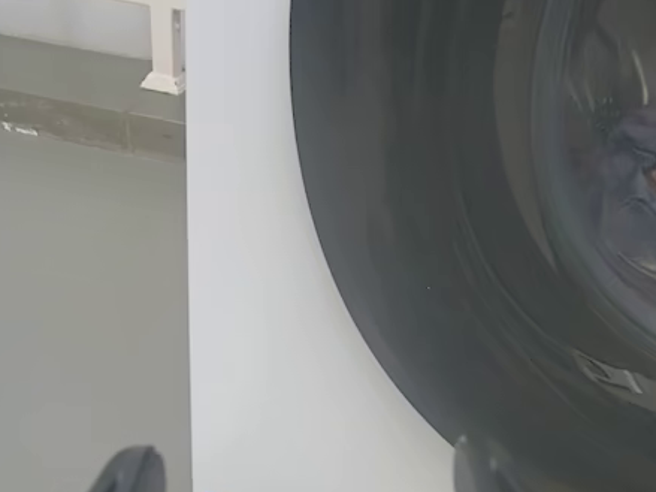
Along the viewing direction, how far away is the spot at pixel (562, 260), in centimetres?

32.9

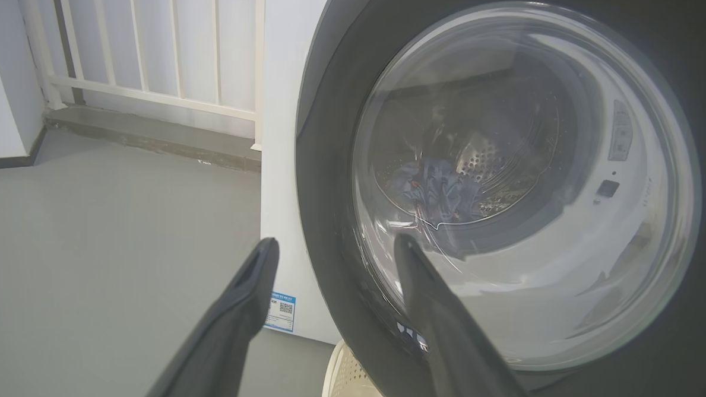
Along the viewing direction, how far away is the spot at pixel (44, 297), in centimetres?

57.5

